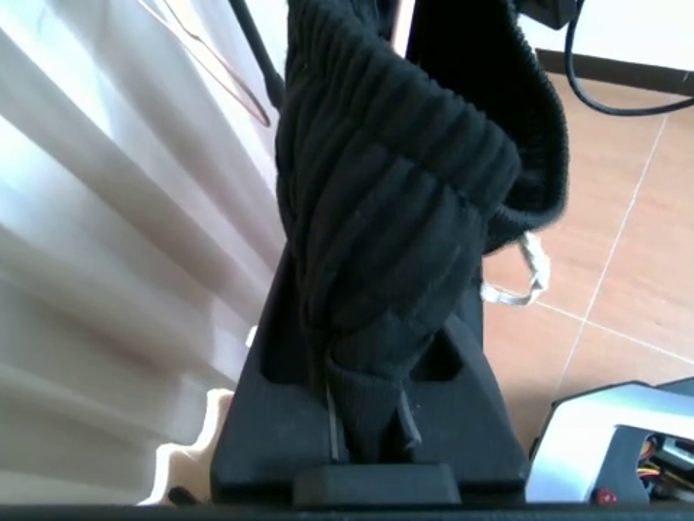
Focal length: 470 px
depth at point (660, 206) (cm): 136.5
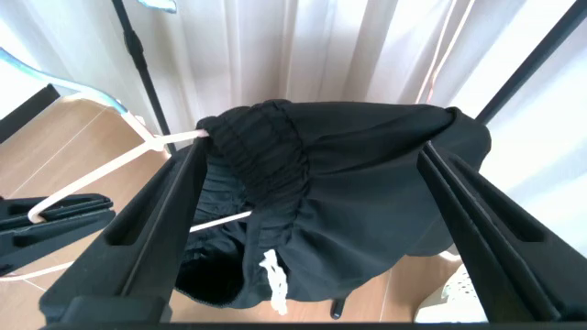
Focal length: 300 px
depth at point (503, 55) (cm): 56.0
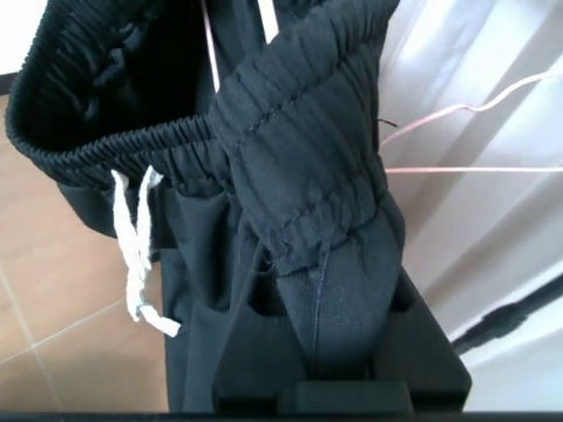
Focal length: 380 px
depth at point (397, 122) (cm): 76.1
